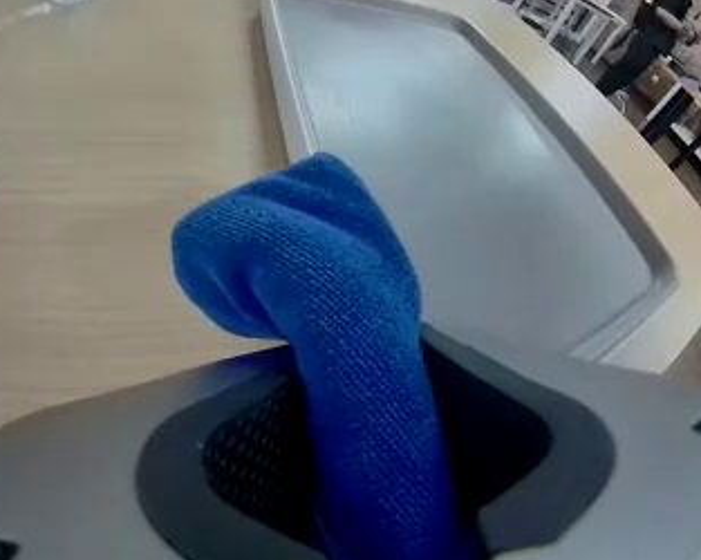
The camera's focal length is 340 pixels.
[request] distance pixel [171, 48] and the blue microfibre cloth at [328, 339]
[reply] 247 millimetres.
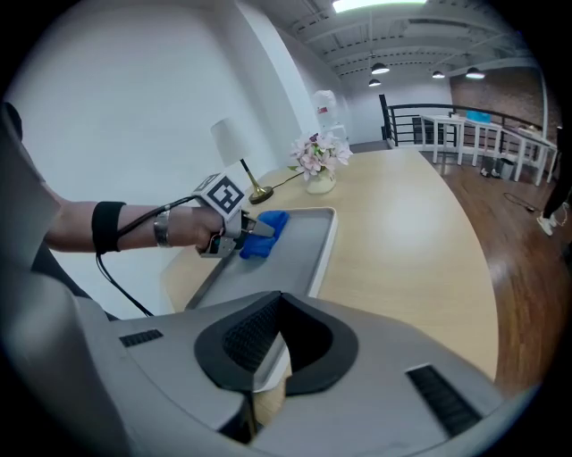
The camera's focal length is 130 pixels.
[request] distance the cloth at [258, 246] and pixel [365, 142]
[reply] 5231 millimetres.
